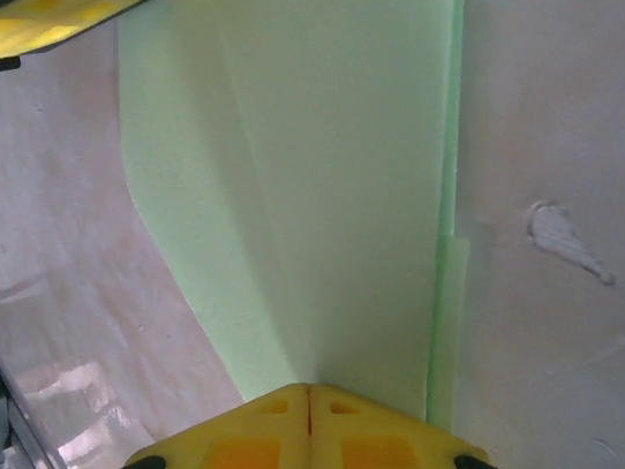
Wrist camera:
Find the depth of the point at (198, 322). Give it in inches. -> 4.7
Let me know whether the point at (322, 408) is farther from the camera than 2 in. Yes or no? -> Yes.
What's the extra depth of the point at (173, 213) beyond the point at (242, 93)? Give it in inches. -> 1.0
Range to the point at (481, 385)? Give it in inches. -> 2.7
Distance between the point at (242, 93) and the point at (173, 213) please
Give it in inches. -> 1.6
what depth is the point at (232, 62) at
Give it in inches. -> 3.7
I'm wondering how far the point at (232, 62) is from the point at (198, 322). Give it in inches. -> 2.6
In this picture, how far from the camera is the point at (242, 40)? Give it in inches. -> 3.6
